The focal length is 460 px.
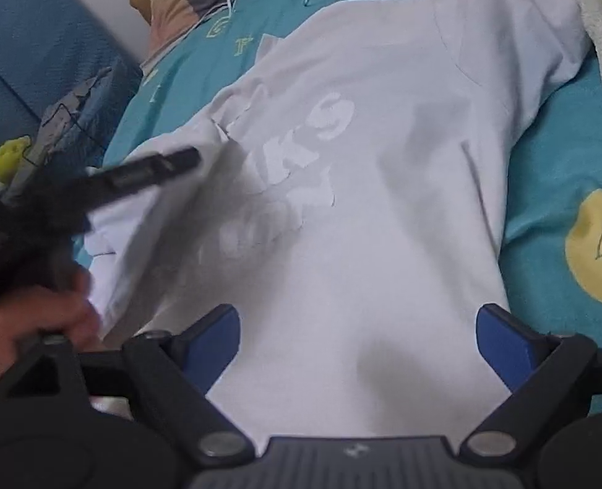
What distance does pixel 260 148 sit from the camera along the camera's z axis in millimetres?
401

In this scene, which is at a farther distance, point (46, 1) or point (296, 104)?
point (46, 1)

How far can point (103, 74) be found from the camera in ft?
3.789

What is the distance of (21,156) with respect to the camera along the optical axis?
43.57 inches

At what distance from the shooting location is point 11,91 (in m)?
1.226

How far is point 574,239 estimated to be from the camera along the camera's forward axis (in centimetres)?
22.4

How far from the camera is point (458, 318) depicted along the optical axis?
7.82 inches

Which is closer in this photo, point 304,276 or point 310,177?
point 304,276

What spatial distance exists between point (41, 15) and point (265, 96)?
1.140 metres

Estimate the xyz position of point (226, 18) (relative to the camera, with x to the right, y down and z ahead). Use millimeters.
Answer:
(-149, -414, 778)

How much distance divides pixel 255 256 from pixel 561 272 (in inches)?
8.10

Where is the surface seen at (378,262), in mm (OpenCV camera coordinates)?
(42, 10, 248)

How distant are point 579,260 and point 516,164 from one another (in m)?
0.082

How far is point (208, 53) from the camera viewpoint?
69.5 cm

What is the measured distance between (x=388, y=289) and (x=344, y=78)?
0.231 metres

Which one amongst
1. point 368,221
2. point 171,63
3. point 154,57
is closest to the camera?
point 368,221

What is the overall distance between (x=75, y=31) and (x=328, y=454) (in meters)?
1.474

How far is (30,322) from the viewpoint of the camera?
0.214 meters

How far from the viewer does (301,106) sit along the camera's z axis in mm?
403

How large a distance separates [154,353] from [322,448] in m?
0.042

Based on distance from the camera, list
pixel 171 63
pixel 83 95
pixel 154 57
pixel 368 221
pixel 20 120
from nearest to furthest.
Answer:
pixel 368 221, pixel 171 63, pixel 154 57, pixel 83 95, pixel 20 120

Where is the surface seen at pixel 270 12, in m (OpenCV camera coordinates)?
(-0.054, -0.344, 0.630)

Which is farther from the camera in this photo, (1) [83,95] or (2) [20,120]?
(2) [20,120]
